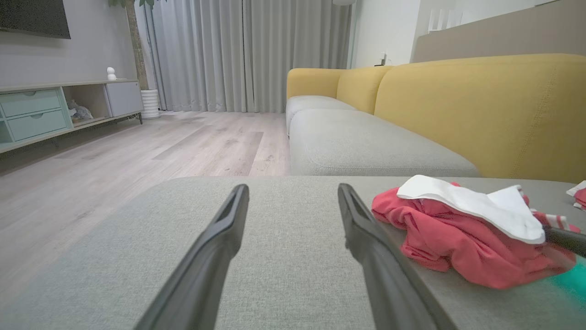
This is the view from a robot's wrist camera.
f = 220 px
Question: Range to the surface at (100, 260)? In millimetres, please. Leave out the unit.
Answer: 256

Question: Which object lies further away from the lens, the surface at (244, 81) or the surface at (74, 318)?
Answer: surface at (244, 81)

Question: What depth would a depth sensor at the camera report for the surface at (293, 189)? In millimetres, please. Leave out the unit.
Answer: 406

Question: distance from camera to the surface at (340, 297)? In millimetres, please. Leave out the unit.
Answer: 210

Question: The surface at (188, 121) — depth? In millimetres, please. Leave out the unit.
Answer: 2817

Question: Need depth of the surface at (289, 52) from the camera. In millimetres, please. Leave out the unit.
Answer: 3315

Question: The surface at (244, 81) is how far from the surface at (188, 121)? In millimetres, please. Leave out the unit.
Answer: 1151

Question: How far is it from the surface at (289, 52) over to the surface at (74, 318)? In millimetres, please. Leave out the unit.
Answer: 3697

